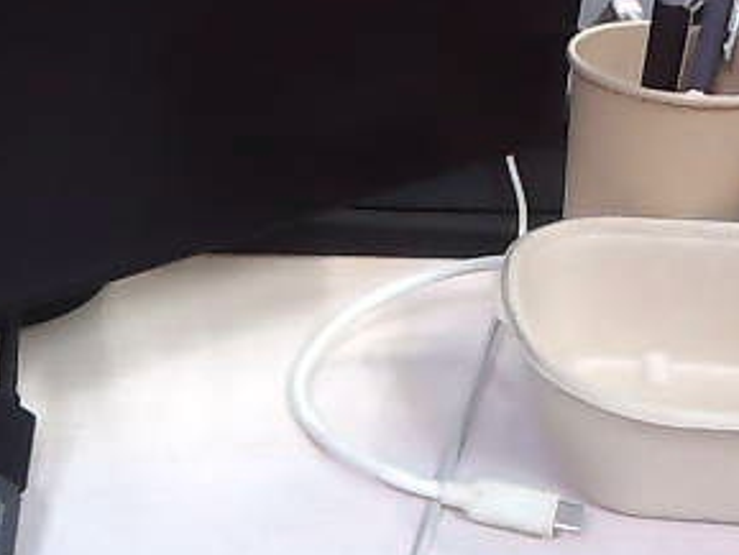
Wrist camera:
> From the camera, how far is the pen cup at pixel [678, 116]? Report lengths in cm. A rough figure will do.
around 38cm
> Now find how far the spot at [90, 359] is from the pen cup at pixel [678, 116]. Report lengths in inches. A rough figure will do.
around 8in
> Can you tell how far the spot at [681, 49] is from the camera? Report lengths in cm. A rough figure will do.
around 41cm
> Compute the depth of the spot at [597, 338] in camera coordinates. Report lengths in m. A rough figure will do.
around 0.39m
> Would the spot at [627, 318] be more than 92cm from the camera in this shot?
no
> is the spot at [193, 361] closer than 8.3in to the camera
no
